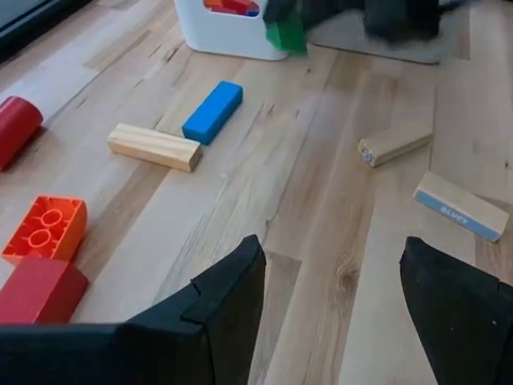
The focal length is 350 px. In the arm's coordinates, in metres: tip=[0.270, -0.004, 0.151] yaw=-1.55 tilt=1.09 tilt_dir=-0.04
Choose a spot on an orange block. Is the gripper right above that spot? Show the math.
Orange block: at (50, 231)
Where the gripper would land: (290, 377)
Error right in the image ≈ -0.168 m
Error up in the image ≈ 0.079 m
Image right, in the arm's axes = (cos(yaw), sin(yaw)) = (cos(-1.55), sin(-1.55)) = (0.021, -1.000)
Image up, in the arm's axes = (-sin(yaw), cos(yaw)) = (1.000, 0.021)
Move = error right · image right + error up · image up = -0.168 · (0.021, -1.000) + 0.079 · (1.000, 0.021) = (0.075, 0.170) m
Target = tip + move = (0.270, -0.004) + (0.075, 0.170) = (0.345, 0.166) m
Length of the move = √(0.075² + 0.170²) = 0.186 m
Lined up (within 0.02 m)? 0.186 ≥ 0.02, so no
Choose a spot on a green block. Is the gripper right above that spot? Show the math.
Green block: at (285, 31)
Where the gripper would land: (290, 377)
Error right in the image ≈ -0.019 m
Error up in the image ≈ 0.250 m
Image right, in the arm's axes = (cos(yaw), sin(yaw)) = (cos(-1.55), sin(-1.55)) = (0.021, -1.000)
Image up, in the arm's axes = (-sin(yaw), cos(yaw)) = (1.000, 0.021)
Move = error right · image right + error up · image up = -0.019 · (0.021, -1.000) + 0.250 · (1.000, 0.021) = (0.250, 0.024) m
Target = tip + move = (0.270, -0.004) + (0.250, 0.024) = (0.520, 0.020) m
Length of the move = √(0.250² + 0.024²) = 0.251 m
Lined up (within 0.02 m)? 0.251 ≥ 0.02, so no
